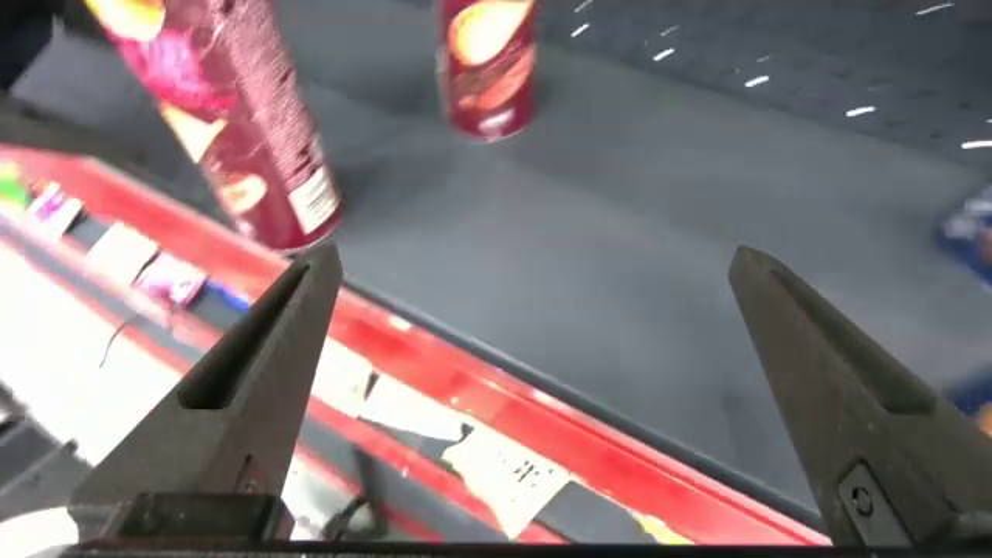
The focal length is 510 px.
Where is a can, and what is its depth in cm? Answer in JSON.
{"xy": [202, 48], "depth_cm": 19.7}
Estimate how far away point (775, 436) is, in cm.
24.6
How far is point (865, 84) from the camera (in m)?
0.353
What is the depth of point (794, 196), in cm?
33.9
